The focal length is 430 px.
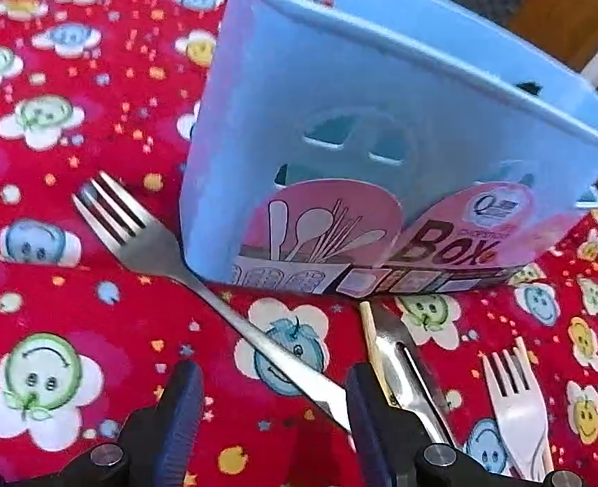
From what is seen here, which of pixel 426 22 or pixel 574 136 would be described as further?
pixel 426 22

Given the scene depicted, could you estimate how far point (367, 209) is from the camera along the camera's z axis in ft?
0.429

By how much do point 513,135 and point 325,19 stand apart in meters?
0.070

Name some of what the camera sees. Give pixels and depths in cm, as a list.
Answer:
- pale blue plastic box [379, 146]: 11.6 cm
- steel fork [177, 258]: 16.8 cm

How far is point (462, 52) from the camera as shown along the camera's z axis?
0.533 ft

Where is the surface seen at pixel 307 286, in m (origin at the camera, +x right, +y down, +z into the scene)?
(0.003, 0.017, 0.172)

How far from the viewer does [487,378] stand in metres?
0.176

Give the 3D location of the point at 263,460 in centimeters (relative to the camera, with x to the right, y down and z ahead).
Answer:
(-1.1, 7.1, 12.8)

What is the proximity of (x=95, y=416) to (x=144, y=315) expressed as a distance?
0.131 feet

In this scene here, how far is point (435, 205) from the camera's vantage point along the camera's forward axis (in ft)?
0.461

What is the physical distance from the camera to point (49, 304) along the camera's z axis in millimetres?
131

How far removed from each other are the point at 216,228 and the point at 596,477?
0.235m

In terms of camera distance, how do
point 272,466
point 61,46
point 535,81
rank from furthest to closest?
1. point 61,46
2. point 535,81
3. point 272,466

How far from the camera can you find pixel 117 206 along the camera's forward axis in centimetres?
17.4

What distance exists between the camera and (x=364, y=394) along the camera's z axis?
0.330 feet

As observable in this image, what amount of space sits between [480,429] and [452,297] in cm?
6.8

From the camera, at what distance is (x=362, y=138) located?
114mm

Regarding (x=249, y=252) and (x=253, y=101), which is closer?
(x=253, y=101)
